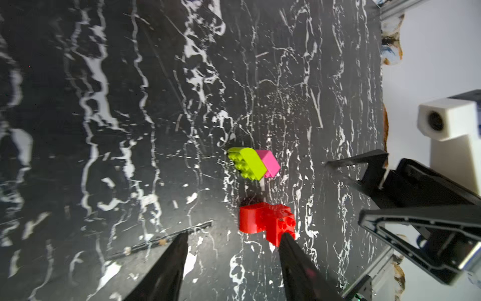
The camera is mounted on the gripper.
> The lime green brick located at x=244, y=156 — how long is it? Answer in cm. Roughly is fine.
around 5 cm
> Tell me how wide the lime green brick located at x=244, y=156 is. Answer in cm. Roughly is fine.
around 3 cm
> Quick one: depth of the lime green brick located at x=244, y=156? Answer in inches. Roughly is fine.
around 8 in
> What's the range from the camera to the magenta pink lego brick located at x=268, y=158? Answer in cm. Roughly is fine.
around 23 cm
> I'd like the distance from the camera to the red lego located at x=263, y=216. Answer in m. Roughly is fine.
around 0.23 m
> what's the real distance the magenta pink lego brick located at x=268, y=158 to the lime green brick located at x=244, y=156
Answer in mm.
around 38 mm
